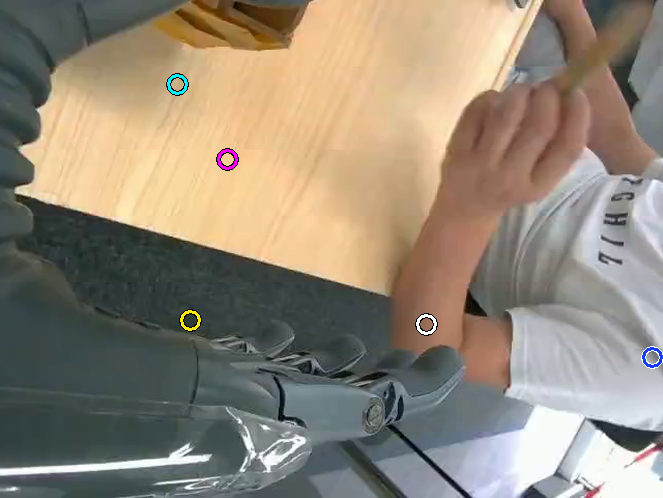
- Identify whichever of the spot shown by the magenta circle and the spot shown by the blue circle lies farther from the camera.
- The more distant is the spot shown by the blue circle.
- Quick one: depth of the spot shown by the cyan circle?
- Close to 12.3 inches.
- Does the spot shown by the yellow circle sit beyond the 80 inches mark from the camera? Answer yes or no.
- no
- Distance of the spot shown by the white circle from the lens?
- 20.0 inches or so.
